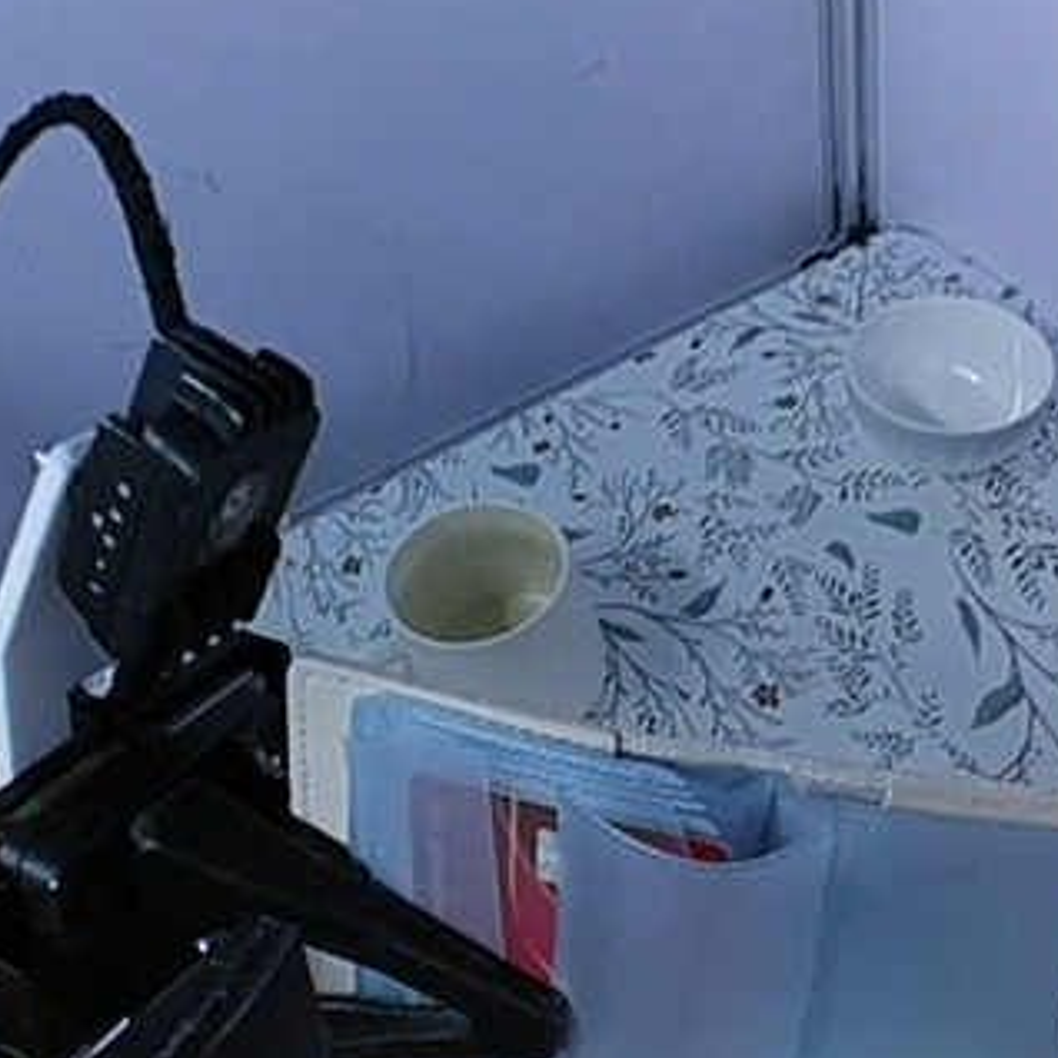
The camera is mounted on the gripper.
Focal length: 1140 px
If you swept your gaze across the photo from one side edge to the other, which edge, left or right, should you start from to reach the white bowl @ (953, 367) as late as possible?
[A] left [B] right
A
Should the photographer's focus distance for the red-pink credit card @ (520, 886) be set farther or nearer compared with that for the cup?
[A] nearer [B] farther
A
Would the left arm have the shorter reach to the white bowl @ (953, 367), if arms stood at the photo's left and right edges?
[A] yes [B] no
B
If a torch held at the camera lights two identical objects, which ends up lit more strongly, the red-pink credit card @ (520, 886) or the cup?
[A] the cup [B] the red-pink credit card
B
